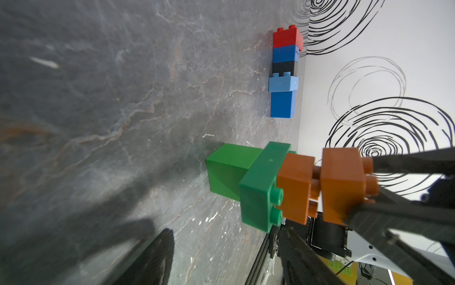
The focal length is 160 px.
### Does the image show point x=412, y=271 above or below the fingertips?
Below

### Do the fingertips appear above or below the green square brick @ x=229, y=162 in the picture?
Below

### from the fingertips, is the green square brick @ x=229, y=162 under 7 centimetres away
Yes

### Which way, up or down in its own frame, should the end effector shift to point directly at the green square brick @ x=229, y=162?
Up

